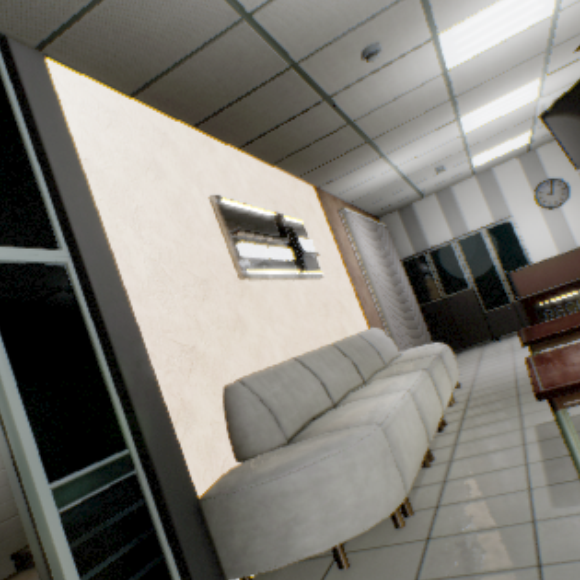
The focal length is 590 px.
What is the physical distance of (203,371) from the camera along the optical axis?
148 inches

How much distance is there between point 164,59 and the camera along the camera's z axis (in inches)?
158

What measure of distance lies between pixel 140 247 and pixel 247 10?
1666 millimetres

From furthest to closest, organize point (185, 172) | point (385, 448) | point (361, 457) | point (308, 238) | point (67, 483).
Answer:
1. point (308, 238)
2. point (185, 172)
3. point (385, 448)
4. point (361, 457)
5. point (67, 483)

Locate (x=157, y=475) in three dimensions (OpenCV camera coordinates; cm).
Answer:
(-67, 95, 285)

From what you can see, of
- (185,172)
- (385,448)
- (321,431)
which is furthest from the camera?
(185,172)

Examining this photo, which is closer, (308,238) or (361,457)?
(361,457)

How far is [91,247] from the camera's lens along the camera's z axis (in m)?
3.07

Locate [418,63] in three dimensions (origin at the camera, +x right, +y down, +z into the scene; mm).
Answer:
(1124, -2087, 6028)

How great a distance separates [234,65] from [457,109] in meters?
4.35

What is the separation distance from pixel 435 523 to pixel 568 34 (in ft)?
18.6

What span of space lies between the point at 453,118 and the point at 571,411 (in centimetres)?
459

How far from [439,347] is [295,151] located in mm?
3001

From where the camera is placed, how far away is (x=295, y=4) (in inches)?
162

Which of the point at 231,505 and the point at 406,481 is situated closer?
the point at 231,505

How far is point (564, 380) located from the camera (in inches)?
136

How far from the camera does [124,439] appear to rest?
2861mm

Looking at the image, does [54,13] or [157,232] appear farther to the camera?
[157,232]

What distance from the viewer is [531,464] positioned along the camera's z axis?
13.0 feet

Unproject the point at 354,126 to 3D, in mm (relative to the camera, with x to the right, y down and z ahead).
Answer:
(646, -1812, 7049)

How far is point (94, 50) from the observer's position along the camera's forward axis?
3567mm

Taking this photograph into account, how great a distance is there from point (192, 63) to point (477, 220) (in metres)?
10.0

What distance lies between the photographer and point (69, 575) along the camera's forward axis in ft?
7.13
